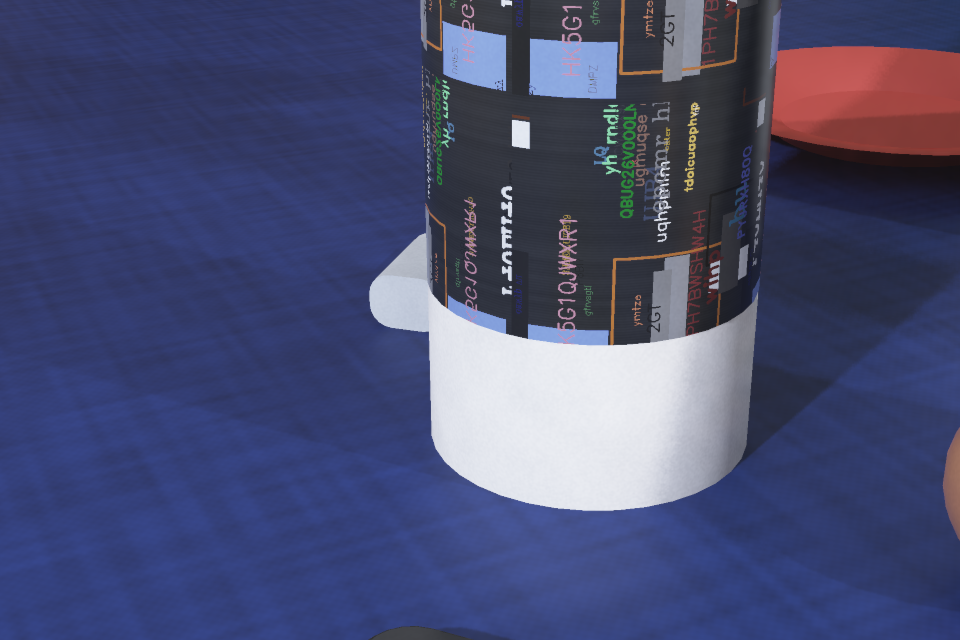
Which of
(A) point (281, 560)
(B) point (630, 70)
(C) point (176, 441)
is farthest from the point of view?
(C) point (176, 441)

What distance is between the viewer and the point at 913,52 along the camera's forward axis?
625 mm

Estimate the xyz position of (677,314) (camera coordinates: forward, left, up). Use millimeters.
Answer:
(299, -41, 1)

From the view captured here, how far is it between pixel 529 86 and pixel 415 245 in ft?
0.466

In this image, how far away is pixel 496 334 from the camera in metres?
0.305

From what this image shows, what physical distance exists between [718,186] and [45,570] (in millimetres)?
158

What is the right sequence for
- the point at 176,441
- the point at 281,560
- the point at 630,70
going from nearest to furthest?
the point at 630,70 → the point at 281,560 → the point at 176,441

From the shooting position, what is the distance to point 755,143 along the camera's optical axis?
29.7 cm

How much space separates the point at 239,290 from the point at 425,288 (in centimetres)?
6.6

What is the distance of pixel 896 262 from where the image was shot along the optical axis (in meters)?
0.444

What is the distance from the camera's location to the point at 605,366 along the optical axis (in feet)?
0.985

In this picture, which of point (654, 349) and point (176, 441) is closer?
point (654, 349)

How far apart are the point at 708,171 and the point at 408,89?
0.357 metres

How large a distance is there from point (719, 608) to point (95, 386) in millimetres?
176

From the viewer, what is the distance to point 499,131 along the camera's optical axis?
0.286 m

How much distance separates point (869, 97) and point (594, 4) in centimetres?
35.9

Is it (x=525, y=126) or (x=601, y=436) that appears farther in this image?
(x=601, y=436)

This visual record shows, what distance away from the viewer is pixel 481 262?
301 millimetres

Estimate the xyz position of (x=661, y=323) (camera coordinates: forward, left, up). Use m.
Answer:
(0.298, -0.038, -0.001)

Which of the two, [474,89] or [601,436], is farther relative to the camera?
[601,436]

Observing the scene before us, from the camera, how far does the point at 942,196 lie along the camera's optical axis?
1.634ft

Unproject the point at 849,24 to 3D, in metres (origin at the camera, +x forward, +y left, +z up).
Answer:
(0.736, -0.189, 0.151)

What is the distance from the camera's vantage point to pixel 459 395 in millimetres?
320
